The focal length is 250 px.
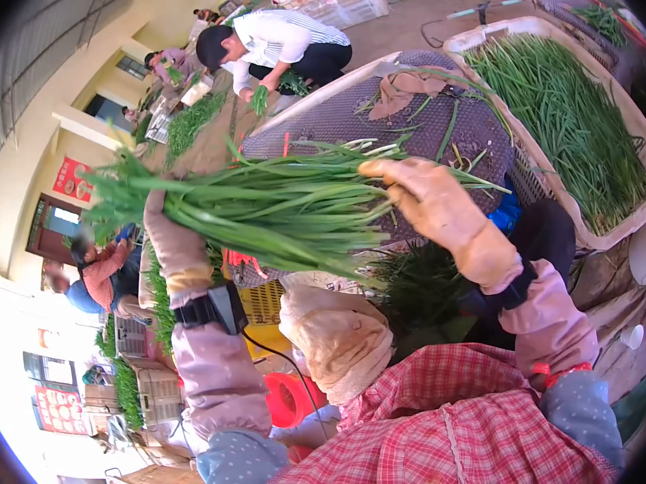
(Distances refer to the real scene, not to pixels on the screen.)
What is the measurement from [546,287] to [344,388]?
361 mm

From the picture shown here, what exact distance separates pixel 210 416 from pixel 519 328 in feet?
1.16

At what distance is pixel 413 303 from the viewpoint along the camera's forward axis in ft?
2.27

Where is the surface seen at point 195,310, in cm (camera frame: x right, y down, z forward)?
(-15.8, 8.5, 27.1)

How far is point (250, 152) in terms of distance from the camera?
0.73 meters

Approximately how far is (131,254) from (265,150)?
5.332ft

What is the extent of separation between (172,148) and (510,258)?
9.500 ft

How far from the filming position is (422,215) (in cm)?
24.8

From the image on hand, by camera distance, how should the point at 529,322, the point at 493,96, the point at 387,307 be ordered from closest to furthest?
the point at 529,322, the point at 493,96, the point at 387,307

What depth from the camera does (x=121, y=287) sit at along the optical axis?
1.44 m

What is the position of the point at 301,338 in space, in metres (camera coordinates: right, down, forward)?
(-0.040, 0.180, 0.441)

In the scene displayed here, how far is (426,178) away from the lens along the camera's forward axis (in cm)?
23.6

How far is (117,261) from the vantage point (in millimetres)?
1357

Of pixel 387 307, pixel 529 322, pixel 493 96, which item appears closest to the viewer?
pixel 529 322

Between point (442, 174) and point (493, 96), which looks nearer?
point (442, 174)

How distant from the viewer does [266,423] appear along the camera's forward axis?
246mm

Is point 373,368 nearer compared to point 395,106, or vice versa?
point 373,368

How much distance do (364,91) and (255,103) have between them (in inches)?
20.37

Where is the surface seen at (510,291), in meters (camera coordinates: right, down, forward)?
(0.197, 0.054, 0.204)

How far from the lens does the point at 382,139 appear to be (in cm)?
49.2

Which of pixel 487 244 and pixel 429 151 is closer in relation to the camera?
pixel 487 244

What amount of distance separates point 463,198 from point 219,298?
11.76 inches

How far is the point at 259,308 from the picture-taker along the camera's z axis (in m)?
0.78
